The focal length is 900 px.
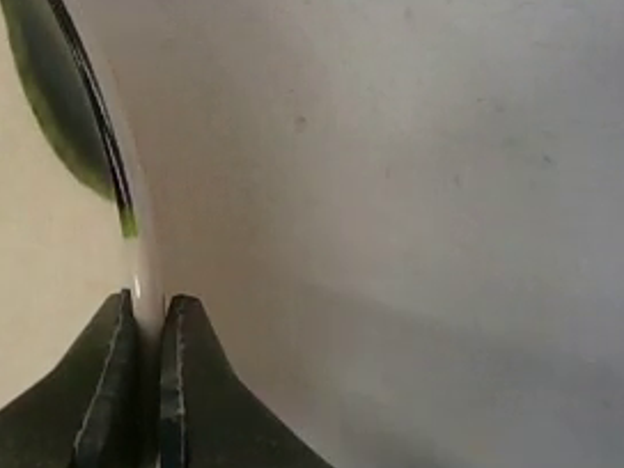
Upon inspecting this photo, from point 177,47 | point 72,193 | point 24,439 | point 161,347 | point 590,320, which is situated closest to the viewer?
point 24,439

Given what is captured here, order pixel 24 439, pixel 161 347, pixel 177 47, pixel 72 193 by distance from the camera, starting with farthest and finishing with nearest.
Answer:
pixel 177 47, pixel 72 193, pixel 161 347, pixel 24 439

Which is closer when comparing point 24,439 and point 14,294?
point 24,439

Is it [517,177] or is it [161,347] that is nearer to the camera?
[161,347]

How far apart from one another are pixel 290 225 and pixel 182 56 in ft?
0.153

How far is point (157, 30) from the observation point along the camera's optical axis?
0.199 m

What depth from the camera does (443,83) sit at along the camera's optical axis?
0.158m

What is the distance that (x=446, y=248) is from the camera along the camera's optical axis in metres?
0.161

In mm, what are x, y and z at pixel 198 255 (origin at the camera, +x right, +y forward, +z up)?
(-25, 198, -5)

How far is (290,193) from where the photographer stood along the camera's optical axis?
18.1 cm

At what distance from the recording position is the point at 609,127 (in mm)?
142

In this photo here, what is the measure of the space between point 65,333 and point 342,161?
0.216 feet

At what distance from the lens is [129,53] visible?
8.08 inches

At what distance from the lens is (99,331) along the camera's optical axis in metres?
0.124

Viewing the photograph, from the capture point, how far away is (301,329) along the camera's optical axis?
18.2 cm

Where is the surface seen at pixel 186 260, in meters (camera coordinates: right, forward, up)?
(-0.028, 0.200, -0.006)

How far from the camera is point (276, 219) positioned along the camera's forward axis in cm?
18.3

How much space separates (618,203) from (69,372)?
8.6cm

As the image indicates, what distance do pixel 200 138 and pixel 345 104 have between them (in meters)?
0.039

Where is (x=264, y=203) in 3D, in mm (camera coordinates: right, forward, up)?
(-10, 185, 6)

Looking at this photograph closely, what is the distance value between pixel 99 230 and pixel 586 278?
0.280ft

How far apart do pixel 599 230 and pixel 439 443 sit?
48 millimetres

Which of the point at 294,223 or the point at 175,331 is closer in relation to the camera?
the point at 175,331
